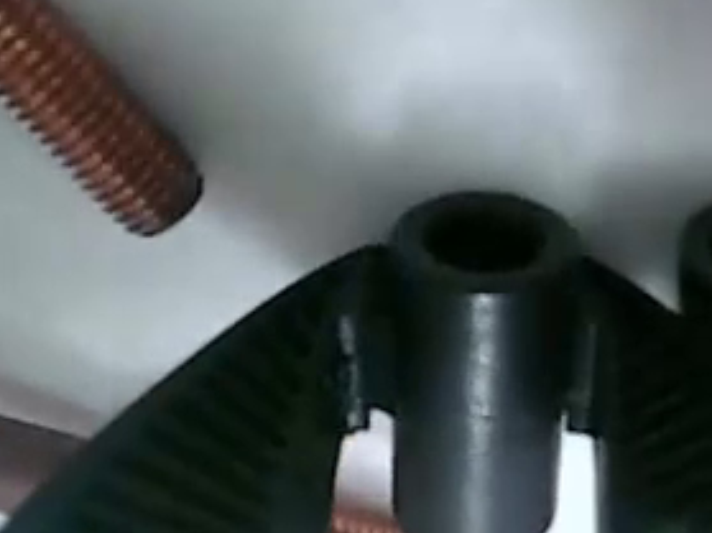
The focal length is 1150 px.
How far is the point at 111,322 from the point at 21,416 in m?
0.017

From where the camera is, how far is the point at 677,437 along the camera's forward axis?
0.311ft

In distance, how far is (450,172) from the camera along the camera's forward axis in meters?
0.111

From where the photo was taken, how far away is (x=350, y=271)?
11.3cm

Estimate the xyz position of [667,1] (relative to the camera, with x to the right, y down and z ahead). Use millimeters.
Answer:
(27, -23, 98)

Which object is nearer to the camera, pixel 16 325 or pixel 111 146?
pixel 111 146

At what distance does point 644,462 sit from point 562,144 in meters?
0.031

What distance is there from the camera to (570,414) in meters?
0.112

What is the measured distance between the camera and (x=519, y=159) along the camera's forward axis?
0.357 feet

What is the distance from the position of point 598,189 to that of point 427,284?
21 millimetres

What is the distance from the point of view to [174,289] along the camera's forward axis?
0.123 m

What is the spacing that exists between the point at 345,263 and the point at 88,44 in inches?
1.24

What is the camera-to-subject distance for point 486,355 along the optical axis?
0.334ft

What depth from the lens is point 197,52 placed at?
0.354 ft

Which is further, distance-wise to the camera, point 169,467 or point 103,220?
point 103,220

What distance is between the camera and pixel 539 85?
0.104 metres

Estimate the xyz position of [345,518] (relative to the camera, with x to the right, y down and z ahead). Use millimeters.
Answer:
(-1, 28, 132)

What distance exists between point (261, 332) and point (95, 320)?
0.082 ft

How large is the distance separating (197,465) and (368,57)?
0.126ft

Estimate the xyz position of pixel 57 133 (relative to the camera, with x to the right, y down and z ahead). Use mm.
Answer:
(-26, -12, 105)
